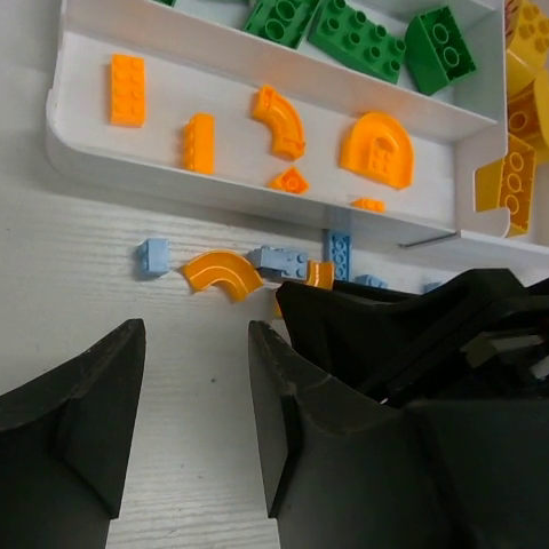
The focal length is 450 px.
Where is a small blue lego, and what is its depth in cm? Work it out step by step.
Position in the image: (152, 252)
Edges: (153, 238), (153, 277)
Size in pixels = 277 − 238 = 39 px
Actual size ≈ 1.8 cm
Depth = focal length × actual size / size in pixels = 450 × 1.8 / 39 = 20.8 cm
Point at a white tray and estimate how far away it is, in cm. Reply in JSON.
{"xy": [206, 65], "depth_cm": 24.1}
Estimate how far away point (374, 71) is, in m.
0.276
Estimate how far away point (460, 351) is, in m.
0.135
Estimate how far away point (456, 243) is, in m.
0.258
